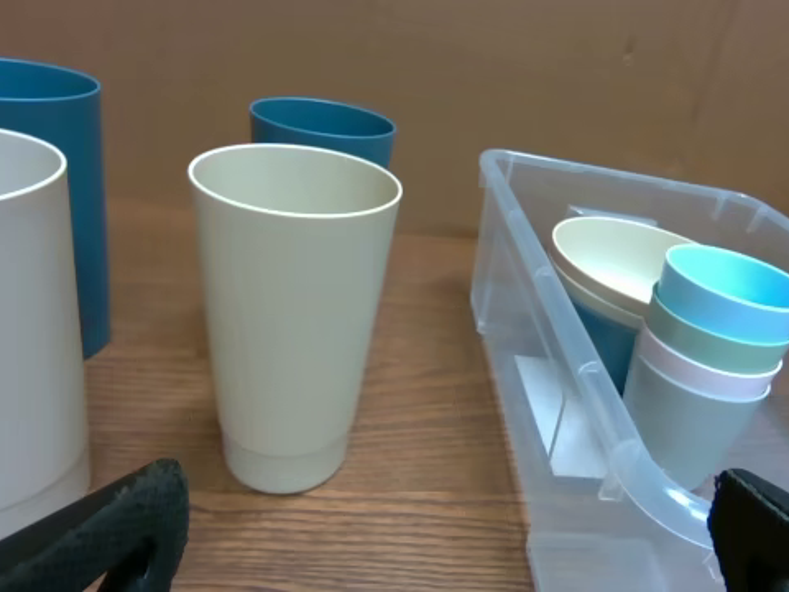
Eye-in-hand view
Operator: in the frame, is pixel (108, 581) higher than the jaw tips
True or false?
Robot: false
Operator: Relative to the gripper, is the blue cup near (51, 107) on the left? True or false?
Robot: true
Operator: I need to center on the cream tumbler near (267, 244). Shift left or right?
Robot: left
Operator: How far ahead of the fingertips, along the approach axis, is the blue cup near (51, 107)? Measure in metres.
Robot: 0.206 m
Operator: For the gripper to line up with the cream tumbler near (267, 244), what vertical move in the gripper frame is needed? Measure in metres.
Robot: 0.002 m up
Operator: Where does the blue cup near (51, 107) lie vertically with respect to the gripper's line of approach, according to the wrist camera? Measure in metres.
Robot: 0.042 m up
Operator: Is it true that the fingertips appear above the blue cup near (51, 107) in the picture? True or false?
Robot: false
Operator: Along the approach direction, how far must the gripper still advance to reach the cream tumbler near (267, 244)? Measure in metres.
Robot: 0.119 m
